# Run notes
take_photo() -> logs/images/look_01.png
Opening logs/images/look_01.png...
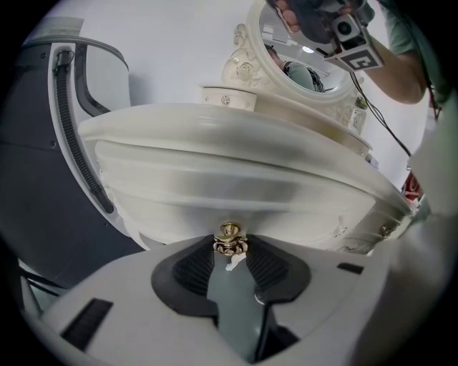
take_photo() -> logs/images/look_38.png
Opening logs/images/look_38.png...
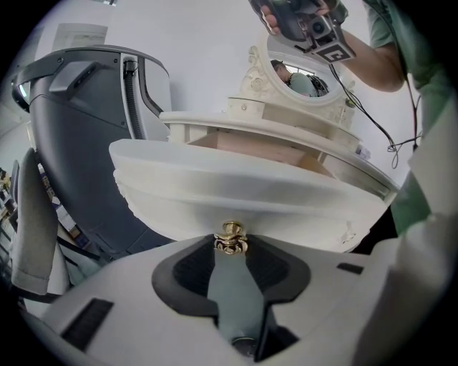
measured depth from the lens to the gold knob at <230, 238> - 9 cm
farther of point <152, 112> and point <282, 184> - point <152, 112>
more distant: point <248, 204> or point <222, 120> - point <222, 120>
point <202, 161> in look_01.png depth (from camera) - 8 cm
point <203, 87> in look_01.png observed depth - 28 cm
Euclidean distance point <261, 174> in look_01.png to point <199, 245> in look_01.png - 7 cm
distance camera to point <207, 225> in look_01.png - 10 cm
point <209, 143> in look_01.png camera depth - 7 cm
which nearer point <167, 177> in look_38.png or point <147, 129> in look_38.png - point <167, 177> in look_38.png
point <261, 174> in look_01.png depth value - 8 cm
